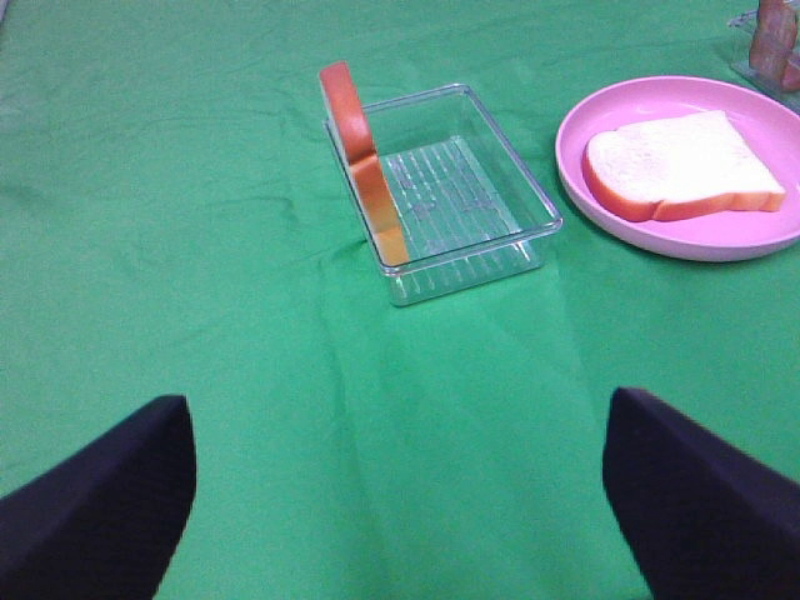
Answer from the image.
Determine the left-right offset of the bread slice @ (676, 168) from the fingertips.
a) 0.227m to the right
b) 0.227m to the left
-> a
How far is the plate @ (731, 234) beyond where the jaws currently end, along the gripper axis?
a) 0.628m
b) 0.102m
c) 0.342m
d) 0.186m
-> c
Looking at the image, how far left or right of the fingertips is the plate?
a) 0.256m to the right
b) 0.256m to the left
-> a
